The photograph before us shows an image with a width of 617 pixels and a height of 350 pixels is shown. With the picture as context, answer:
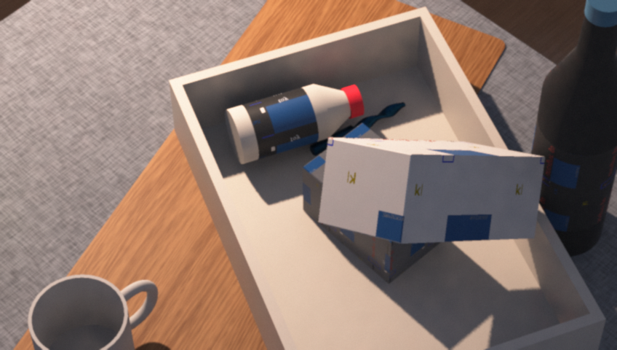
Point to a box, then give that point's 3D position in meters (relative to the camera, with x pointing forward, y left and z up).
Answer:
(430, 190), at (1.285, -0.096, -0.012)

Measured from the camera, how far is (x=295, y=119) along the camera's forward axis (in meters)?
1.522

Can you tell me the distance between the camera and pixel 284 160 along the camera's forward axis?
1.556 m

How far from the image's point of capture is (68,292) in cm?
139.8

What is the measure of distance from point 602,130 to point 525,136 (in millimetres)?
232

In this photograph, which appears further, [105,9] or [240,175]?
[105,9]

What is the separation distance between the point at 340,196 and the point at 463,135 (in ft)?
0.890

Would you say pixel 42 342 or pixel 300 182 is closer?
pixel 42 342

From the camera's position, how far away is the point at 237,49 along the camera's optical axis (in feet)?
5.400

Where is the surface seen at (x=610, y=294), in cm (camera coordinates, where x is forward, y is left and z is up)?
(146.9, -27.2, -10.7)

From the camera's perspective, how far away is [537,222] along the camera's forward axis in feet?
4.673

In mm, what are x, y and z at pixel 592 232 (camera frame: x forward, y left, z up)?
(1476, -256, -52)

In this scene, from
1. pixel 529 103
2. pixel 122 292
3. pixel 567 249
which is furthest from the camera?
pixel 529 103

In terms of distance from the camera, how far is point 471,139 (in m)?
1.530

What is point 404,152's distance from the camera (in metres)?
1.267

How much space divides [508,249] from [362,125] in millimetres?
174

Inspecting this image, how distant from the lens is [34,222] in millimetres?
1521

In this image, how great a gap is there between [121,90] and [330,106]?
0.223m
